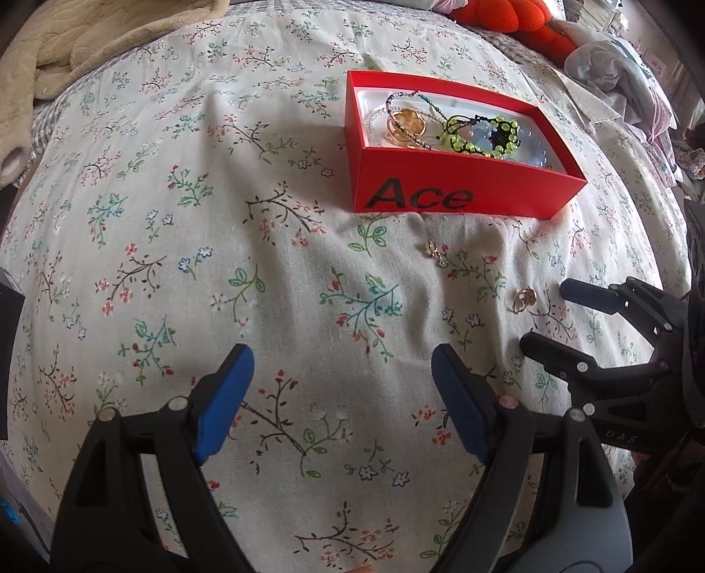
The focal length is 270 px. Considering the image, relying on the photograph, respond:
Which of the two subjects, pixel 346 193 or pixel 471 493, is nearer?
pixel 471 493

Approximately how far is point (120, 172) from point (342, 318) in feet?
0.752

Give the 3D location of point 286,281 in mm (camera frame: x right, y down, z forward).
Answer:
(-30, 2, 149)

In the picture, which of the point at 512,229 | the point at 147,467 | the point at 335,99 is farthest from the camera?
the point at 335,99

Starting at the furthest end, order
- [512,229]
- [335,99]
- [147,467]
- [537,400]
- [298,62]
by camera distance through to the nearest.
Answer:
[298,62], [335,99], [512,229], [537,400], [147,467]

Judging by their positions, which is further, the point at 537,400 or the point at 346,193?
the point at 346,193

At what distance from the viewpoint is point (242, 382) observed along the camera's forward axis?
9.9cm

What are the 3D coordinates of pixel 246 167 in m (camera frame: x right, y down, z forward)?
(-0.064, -0.075, 0.166)

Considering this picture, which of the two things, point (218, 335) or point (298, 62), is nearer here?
point (218, 335)

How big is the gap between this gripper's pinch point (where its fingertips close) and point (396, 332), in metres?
0.036

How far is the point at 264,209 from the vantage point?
15.5 cm

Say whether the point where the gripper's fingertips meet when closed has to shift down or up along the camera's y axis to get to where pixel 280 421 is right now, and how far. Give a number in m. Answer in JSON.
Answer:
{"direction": "down", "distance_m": 0.038}

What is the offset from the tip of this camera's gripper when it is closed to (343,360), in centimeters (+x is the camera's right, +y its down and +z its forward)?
(0.2, 0.8, 0.7)

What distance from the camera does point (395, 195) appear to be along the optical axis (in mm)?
158

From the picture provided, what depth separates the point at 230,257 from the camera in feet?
0.497

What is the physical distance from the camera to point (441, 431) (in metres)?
0.124

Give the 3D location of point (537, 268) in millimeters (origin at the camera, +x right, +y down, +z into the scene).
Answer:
(145, -7, 162)

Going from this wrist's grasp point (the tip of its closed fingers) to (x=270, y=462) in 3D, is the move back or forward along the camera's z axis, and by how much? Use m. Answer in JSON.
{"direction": "back", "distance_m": 0.020}

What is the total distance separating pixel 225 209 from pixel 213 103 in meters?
0.140

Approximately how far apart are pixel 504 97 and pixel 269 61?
0.947 feet

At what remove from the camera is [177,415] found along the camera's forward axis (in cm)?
6.4

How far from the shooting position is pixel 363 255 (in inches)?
6.28

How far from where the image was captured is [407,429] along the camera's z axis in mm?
124

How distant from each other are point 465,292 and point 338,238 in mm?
87

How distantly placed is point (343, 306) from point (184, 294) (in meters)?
0.093

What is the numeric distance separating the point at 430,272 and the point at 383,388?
0.076 metres

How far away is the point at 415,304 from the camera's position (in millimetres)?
154
